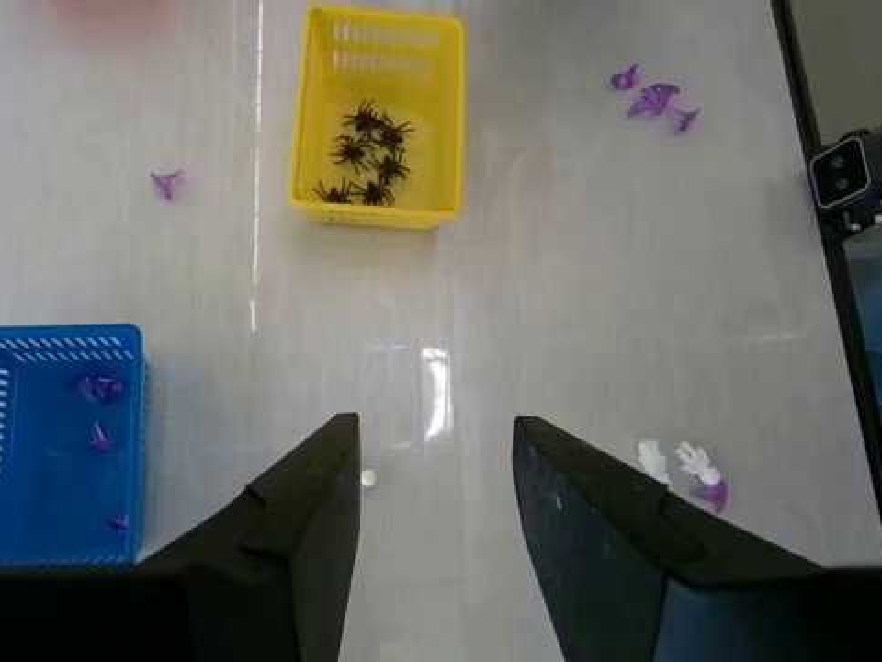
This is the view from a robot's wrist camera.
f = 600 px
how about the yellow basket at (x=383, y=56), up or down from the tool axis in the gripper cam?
up
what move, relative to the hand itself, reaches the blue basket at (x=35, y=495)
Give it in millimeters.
left: 238 mm, down: 172 mm, forward: 227 mm
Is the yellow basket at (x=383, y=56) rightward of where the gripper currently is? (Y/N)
N
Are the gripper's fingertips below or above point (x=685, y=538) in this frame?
above
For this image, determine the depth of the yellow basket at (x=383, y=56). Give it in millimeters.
around 444 mm
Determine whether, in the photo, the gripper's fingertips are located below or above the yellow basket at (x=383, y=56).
below
